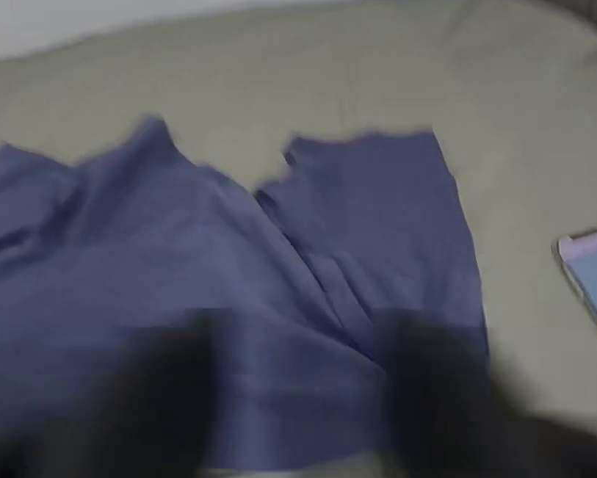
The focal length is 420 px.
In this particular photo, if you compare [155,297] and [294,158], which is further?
[294,158]

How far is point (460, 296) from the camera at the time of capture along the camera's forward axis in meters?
0.301

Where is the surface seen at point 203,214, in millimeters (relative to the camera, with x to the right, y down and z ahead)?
(-88, -21, 383)

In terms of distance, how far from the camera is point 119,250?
0.371m

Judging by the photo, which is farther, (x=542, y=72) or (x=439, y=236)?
(x=542, y=72)

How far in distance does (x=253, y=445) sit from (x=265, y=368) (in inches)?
2.07

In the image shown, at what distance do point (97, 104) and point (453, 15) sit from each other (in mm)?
698

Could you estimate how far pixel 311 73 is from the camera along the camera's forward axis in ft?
1.961

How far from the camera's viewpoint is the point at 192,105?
56.9cm

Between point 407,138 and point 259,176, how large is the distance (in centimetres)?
17.1

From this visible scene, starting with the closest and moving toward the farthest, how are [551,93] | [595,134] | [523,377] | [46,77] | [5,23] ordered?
[523,377] < [595,134] < [551,93] < [46,77] < [5,23]

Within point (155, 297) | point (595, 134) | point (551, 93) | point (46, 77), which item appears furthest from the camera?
point (46, 77)

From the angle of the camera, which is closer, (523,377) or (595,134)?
(523,377)

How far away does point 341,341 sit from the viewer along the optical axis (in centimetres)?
28.6

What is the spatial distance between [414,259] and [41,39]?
4.212 ft

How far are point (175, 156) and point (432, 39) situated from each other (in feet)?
1.568

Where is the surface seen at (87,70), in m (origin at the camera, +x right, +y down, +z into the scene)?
(-0.442, -0.327, 0.740)

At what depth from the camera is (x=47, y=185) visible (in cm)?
42.3

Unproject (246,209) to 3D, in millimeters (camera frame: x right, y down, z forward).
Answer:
(-47, -26, 376)

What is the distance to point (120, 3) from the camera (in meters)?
0.983

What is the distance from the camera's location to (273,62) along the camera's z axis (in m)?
0.643

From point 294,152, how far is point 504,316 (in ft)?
0.899

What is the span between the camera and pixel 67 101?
2.100ft
